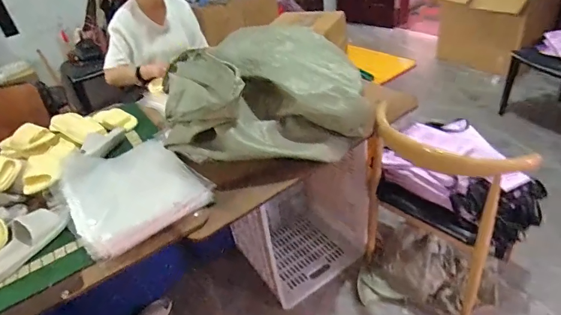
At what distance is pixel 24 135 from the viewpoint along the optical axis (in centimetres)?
124.2

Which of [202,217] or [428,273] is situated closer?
[202,217]

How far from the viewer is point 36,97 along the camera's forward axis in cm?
159.6

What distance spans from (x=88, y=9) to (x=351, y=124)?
2193 mm

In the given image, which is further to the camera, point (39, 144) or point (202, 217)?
point (39, 144)

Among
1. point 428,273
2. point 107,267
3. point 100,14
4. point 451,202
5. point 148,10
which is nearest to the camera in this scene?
point 107,267

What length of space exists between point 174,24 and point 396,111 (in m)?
1.050

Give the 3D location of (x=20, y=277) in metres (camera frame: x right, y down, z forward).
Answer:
(-0.647, 0.299, 0.938)

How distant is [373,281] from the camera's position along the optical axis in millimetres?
1435

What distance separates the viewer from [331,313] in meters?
1.401

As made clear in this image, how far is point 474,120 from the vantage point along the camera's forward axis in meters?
2.234

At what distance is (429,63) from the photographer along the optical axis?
8.103 feet

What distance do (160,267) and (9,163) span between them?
2.251ft

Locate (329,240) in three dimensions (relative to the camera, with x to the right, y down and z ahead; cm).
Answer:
(21.5, 36.1, 163.9)

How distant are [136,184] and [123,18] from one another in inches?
34.41

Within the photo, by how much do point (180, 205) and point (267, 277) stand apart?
0.626 meters

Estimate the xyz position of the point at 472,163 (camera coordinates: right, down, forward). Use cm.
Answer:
(53.2, 1.6, 104.6)

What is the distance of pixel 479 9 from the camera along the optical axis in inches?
88.27

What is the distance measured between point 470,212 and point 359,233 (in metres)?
0.511

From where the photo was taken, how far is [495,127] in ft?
7.055

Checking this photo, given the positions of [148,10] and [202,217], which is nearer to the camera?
[202,217]

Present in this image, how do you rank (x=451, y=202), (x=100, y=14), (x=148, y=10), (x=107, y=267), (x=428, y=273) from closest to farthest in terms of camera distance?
(x=107, y=267)
(x=451, y=202)
(x=428, y=273)
(x=148, y=10)
(x=100, y=14)

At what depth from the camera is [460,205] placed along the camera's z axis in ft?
3.721
